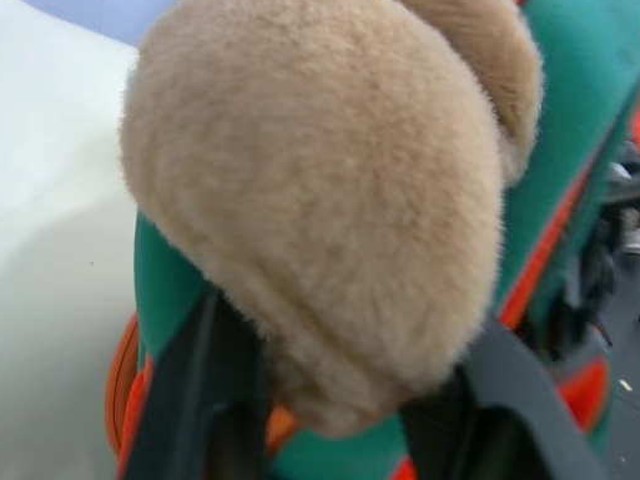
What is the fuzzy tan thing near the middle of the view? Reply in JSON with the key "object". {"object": "plush toy"}
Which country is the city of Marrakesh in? Marrakesh is in Morocco.
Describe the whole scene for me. A fuzzy tan plush item fills much of the close-up view, with dark gripper fingers at the bottom edge. Behind it is something green with orange-red trim. A plain white surface is on the left, and some dark, cluttered items sit by a dark floor on the right.
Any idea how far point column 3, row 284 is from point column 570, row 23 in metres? 0.353 meters
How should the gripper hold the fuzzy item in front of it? Gently, with a light squeeze.
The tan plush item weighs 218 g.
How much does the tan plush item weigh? The tan plush item weighs 218 g.
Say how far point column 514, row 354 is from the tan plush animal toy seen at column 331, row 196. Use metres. 0.031 meters
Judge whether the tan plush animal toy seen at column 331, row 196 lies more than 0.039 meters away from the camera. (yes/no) yes
